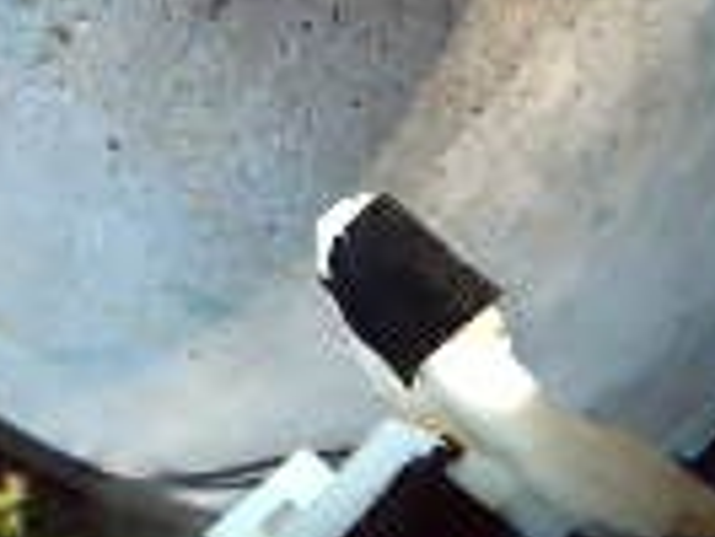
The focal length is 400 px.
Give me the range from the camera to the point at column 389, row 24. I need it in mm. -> 112 mm
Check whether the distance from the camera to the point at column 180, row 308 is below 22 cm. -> yep
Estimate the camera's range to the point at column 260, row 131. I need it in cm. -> 12.6 cm
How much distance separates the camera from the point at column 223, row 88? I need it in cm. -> 11.4 cm
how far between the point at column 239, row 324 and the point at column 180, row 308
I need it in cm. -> 2.7 cm
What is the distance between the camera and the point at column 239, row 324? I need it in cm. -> 18.4 cm
